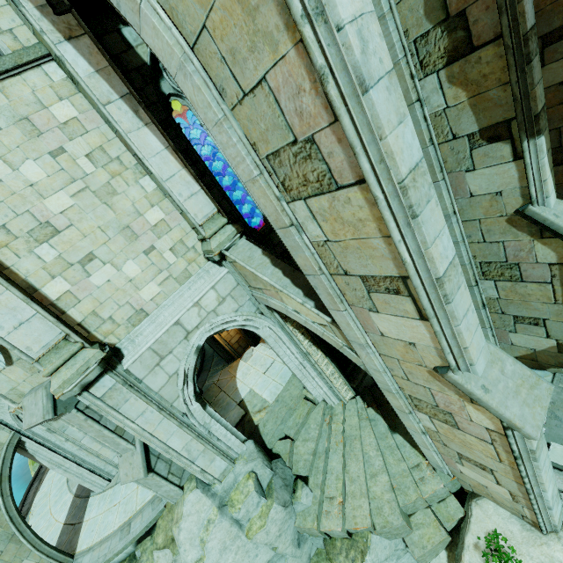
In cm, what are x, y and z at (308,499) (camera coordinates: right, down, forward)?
(76, 618, 799)

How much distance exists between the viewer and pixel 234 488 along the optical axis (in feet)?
25.0

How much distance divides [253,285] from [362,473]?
21.0ft

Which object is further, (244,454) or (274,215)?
(244,454)

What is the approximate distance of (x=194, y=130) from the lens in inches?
306

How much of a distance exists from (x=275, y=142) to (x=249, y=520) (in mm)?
8841

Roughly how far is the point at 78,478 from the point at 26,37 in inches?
584

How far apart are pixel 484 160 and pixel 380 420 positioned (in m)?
8.10

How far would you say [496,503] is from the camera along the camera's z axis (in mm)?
7074

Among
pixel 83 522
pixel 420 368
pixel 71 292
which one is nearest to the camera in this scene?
pixel 420 368

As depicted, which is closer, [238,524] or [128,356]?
[128,356]

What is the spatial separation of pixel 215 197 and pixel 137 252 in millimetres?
2376

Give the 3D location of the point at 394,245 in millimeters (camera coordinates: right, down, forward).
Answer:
(1285, -405, 3201)

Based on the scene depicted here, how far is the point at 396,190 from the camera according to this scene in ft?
9.17

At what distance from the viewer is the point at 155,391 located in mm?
6574

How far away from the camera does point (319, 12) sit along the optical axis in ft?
7.02

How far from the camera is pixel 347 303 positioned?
187 inches

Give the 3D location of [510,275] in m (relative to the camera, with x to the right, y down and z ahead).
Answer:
(5.87, -0.15, 7.21)

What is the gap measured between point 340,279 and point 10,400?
7435 millimetres

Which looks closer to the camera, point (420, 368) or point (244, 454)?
point (420, 368)

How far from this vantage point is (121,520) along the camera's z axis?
10.5 m

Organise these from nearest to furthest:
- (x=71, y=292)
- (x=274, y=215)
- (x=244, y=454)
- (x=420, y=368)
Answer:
(x=274, y=215) < (x=420, y=368) < (x=71, y=292) < (x=244, y=454)

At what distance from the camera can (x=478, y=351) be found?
400 centimetres
